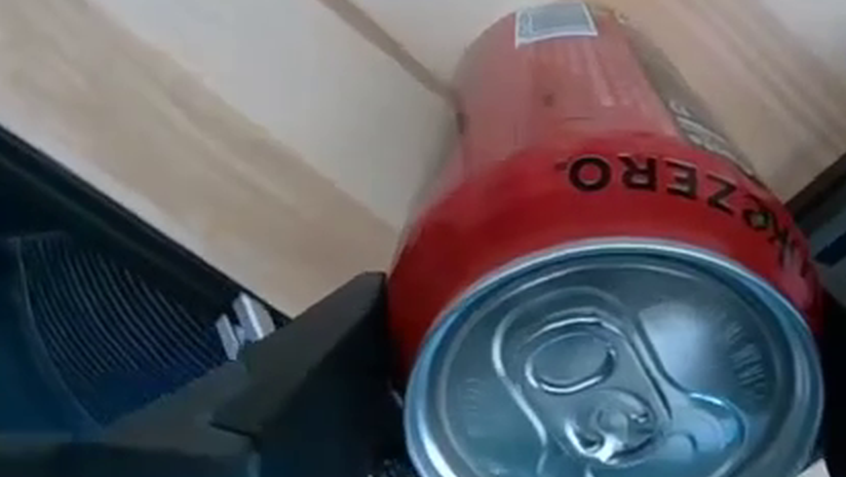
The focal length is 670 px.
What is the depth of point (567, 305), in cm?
8.0
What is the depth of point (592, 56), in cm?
11.8
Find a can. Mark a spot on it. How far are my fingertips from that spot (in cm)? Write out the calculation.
Where the fingertips would meet: at (570, 304), depth ≈ 10.9 cm
Can: at (606, 319), depth ≈ 8.1 cm
Forward = object depth − fingertip depth = 8.1 − 10.9 = -2.8 cm
Right of the fingertips ≈ 0.2 cm
Down from the fingertips ≈ -0.3 cm
Total distance = √(forward² + right² + down²) = √((-2.8)² + 0.2² + (-0.3)²) = 2.8 cm
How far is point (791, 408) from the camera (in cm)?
8.4
